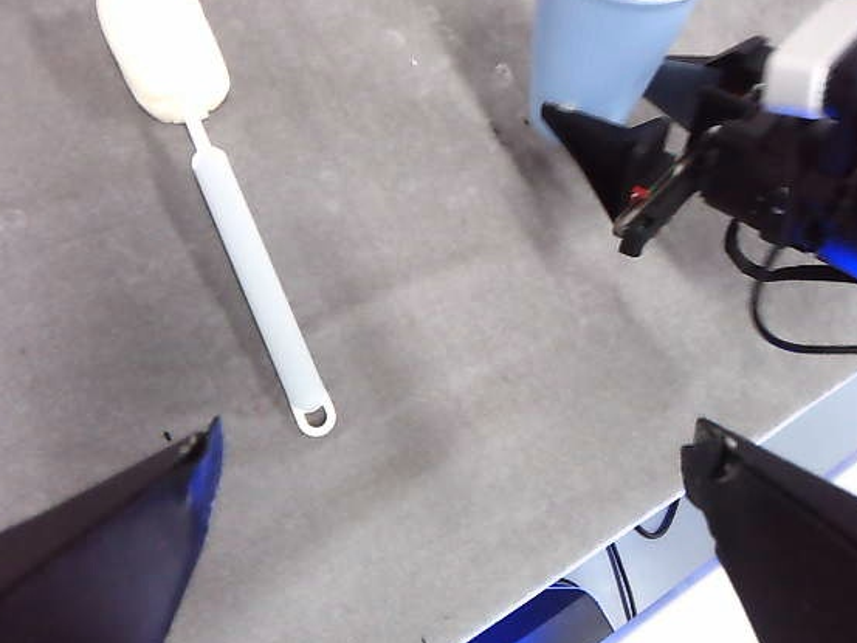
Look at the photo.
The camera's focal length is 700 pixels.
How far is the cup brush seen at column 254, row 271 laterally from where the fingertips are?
My estimate is 4.1 inches left.
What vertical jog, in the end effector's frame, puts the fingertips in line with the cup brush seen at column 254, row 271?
Shift 1.6 inches down.
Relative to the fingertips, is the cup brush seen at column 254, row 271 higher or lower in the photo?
In the photo, the cup brush seen at column 254, row 271 appears higher than the fingertips.
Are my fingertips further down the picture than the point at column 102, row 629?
No.
